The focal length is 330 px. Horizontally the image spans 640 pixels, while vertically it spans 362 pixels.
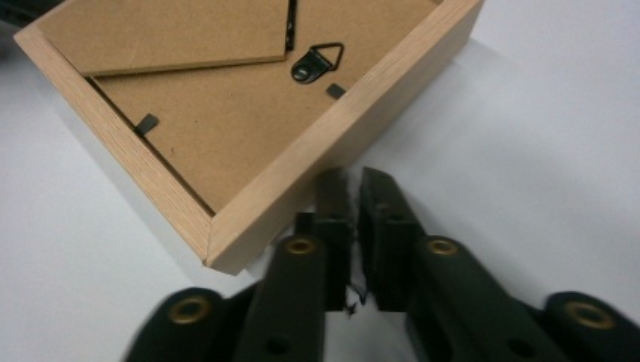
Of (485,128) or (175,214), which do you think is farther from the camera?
(485,128)

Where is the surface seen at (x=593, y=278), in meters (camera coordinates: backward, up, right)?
(-0.098, -0.029, 0.083)

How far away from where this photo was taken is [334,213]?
7.1 centimetres

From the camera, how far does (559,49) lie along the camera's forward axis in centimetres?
13.0

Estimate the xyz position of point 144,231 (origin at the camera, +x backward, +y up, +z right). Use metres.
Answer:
(-0.118, -0.018, -0.063)

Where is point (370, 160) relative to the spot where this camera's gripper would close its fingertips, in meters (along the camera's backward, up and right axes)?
(-0.007, 0.014, 0.010)

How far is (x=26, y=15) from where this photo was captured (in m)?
0.132

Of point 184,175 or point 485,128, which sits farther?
point 485,128

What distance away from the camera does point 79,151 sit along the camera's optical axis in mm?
134

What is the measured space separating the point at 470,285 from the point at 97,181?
5.33 inches

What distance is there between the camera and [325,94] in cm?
10.1

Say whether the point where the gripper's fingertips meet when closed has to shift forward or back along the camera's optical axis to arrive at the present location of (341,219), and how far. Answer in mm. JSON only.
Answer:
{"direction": "back", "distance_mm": 44}

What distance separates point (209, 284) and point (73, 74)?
8.4 centimetres

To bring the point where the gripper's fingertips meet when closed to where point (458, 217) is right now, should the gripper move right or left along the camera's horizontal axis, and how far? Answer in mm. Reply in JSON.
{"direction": "right", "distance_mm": 37}

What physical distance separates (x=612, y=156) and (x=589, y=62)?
0.133ft

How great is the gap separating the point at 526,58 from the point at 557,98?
2.1 cm

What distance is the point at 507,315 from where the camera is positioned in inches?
1.93

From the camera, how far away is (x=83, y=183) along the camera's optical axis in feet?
0.421

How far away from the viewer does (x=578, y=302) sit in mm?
53

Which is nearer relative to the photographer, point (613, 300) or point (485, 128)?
point (613, 300)

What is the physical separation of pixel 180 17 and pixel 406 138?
0.090 metres

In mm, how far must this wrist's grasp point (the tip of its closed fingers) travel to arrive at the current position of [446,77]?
66

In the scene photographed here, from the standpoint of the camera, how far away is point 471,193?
111 millimetres

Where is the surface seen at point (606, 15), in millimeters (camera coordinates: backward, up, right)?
(-134, 67, 117)

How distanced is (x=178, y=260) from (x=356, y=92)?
8.2cm
